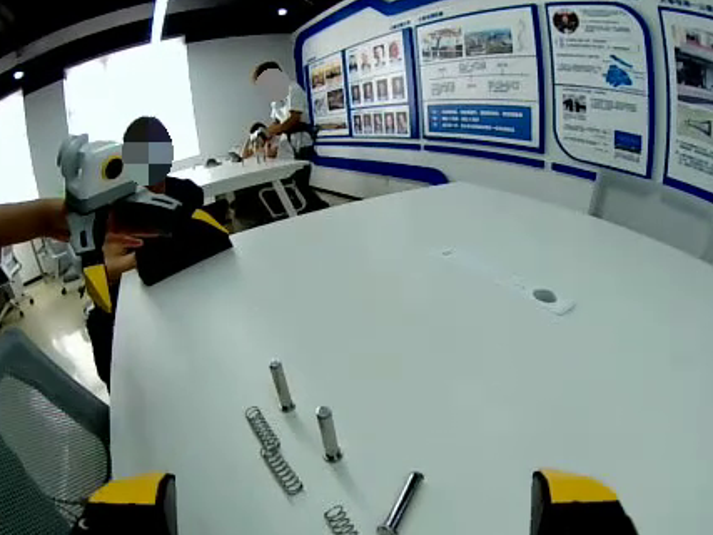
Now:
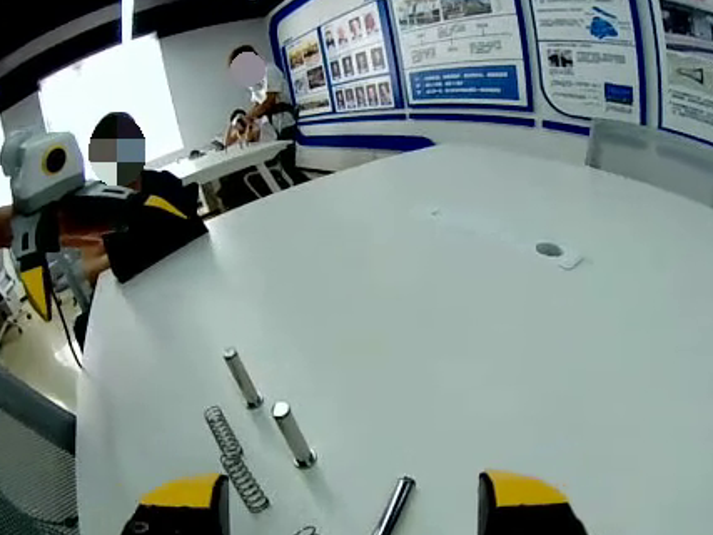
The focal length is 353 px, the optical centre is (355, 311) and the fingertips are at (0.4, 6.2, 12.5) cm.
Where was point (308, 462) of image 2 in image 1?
[335, 457]
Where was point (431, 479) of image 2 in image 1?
[436, 476]
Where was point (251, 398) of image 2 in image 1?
[285, 402]
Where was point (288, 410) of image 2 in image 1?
[329, 413]
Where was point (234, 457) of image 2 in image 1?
[273, 449]
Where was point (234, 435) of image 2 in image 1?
[272, 431]
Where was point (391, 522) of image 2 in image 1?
[403, 506]
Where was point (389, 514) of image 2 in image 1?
[401, 500]
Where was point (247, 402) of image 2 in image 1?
[282, 405]
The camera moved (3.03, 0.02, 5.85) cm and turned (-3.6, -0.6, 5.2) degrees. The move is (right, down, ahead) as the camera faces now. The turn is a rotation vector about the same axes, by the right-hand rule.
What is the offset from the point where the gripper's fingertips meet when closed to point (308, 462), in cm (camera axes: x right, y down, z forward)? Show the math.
Match in image 1: (335, 457)
Lens distortion: too large to triangulate
Depth by eye: about 22.4 cm
Right of the camera: about -3.2 cm
Down from the camera: about 10.3 cm
Offset = (right, down, depth) - fingertips = (-3.2, 10.3, 22.4) - (0.4, 6.2, 12.5) = (-3.6, 4.1, 9.9) cm
Is that point where the fingertips would close? no
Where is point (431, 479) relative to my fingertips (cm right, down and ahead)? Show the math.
Match in image 1: (436, 476)
Lens distortion: significant, but it mostly cancels in the depth
Without the rotation = (436, 476) rotated by (3.6, 0.6, -5.2) degrees = (451, 442)
Shift in y = 442 - 479 = -37 px
Pixels from centre = 442 - 311 = 131 px
Depth = (focal length * move down - pixels from centre * move ahead) / shift = (353 * 0.02 - 131 * 5.85) / (-37) = (7.06 - 766.35) / (-37) = -759.29 / (-37) = 20.5 cm
Right of the camera: about 4.9 cm
Down from the camera: about 10.8 cm
Offset = (right, down, depth) - fingertips = (4.9, 10.8, 20.5) - (0.4, 6.2, 12.5) = (4.5, 4.6, 8.0) cm
Is that point where the fingertips would close? no
